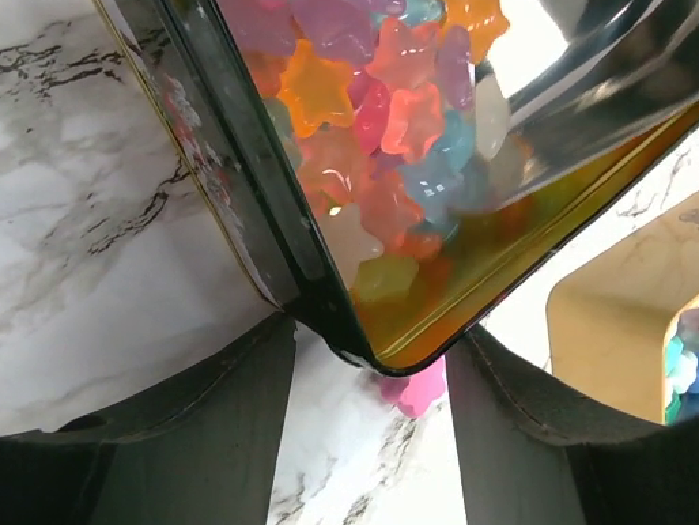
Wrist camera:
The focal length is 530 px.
The picture puts the spot at 559,419 at a depth of 7.2 cm.
The estimated depth of the spot at 30,46 from the camera is 11.1 cm.
From the viewpoint of this photo, the spot at 492,283 is 13.2 cm away.
